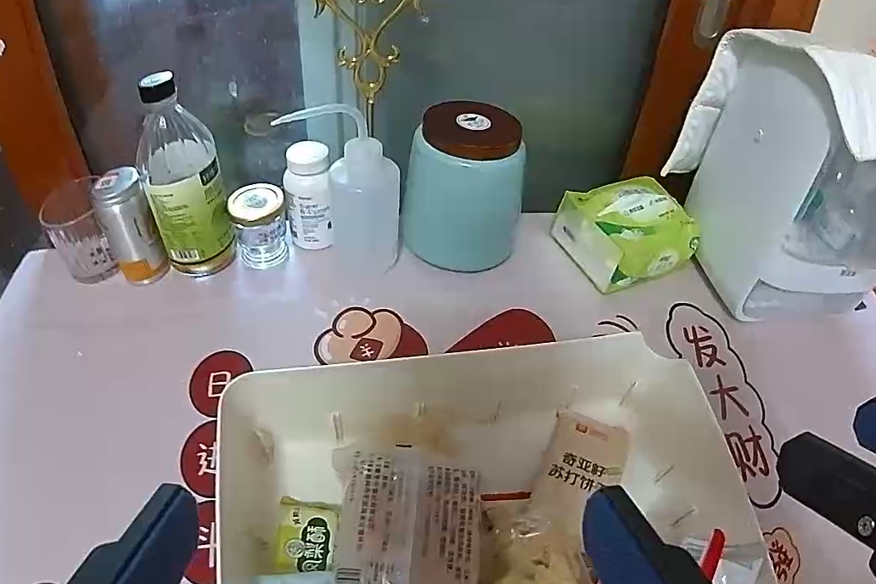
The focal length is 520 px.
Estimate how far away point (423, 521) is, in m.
0.277
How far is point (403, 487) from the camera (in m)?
0.288
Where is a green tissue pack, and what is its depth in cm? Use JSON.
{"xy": [626, 233], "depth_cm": 44.0}
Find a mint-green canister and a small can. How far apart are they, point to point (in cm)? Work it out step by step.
Mint-green canister: pixel (465, 171), depth ≈ 40.2 cm
Small can: pixel (116, 198), depth ≈ 40.7 cm
Gap across the image ≈ 30.3 cm
Depth gap = 40.7 - 40.2 = 0.5 cm
Total distance = √(gap across the image² + depth gap²) = √(30.3² + 0.5²) = 30.3 cm
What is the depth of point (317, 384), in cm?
32.9
